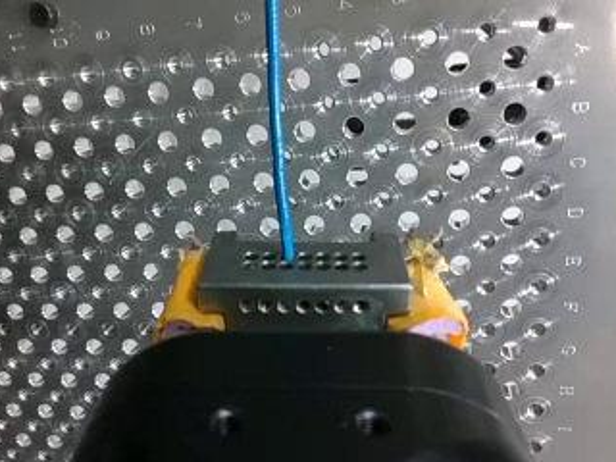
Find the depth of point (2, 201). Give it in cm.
27.4 cm
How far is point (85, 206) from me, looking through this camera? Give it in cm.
26.7 cm
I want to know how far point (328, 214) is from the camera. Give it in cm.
24.6 cm
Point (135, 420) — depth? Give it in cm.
7.6 cm
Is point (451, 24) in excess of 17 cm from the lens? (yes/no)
yes
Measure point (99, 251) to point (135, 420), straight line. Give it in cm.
21.4 cm
